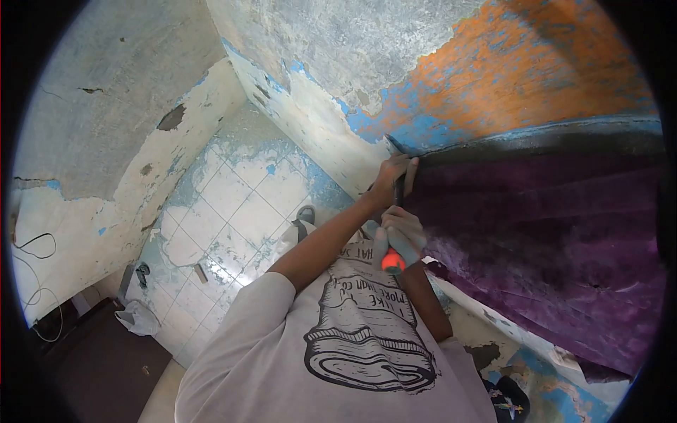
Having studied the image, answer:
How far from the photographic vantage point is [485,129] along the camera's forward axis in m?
0.240

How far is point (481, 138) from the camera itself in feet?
0.858

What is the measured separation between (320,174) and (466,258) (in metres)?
1.094

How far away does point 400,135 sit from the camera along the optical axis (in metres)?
0.436

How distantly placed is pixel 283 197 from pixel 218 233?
1.764ft

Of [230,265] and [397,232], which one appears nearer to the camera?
[397,232]

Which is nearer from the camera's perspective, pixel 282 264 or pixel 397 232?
pixel 397 232

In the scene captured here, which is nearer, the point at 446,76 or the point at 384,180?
the point at 446,76

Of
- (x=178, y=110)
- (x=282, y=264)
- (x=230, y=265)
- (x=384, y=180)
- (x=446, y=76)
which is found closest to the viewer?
(x=446, y=76)

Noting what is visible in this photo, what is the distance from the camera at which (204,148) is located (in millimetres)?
1233

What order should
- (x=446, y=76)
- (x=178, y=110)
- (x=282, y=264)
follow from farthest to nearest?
(x=178, y=110) → (x=282, y=264) → (x=446, y=76)

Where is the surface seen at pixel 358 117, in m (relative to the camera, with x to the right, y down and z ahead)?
(0.040, -0.251, 0.497)

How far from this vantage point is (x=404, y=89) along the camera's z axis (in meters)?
0.300

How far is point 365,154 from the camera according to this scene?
67.1 cm

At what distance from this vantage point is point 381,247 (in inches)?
11.44

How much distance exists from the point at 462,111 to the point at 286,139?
4.290 ft

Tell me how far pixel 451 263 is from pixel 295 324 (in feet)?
1.954

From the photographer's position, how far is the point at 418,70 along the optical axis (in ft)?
0.786

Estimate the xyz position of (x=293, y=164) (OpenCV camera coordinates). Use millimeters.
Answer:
(-332, -365, 1406)

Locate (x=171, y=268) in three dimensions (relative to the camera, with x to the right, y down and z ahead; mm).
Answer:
(-1313, 386, 1250)

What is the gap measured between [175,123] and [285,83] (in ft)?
2.212

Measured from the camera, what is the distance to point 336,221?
397 mm

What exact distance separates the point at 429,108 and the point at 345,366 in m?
0.375
